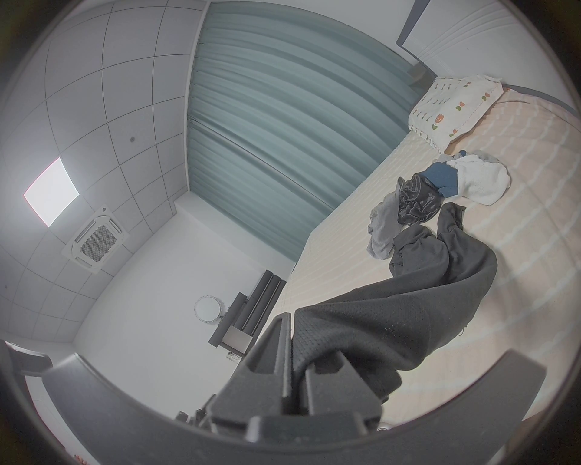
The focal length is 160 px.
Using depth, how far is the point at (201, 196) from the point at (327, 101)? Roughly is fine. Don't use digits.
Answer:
two hundred ninety-three centimetres
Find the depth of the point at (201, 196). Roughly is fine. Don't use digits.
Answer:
three hundred two centimetres
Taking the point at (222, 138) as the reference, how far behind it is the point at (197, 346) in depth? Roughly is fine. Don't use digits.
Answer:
twenty-eight centimetres
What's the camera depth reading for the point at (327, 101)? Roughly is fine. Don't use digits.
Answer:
one hundred fifteen centimetres
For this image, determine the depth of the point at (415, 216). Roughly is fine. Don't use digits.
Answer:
forty-four centimetres
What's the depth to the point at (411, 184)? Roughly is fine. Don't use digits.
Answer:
forty-three centimetres
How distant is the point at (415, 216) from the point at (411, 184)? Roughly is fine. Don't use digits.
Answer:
eleven centimetres
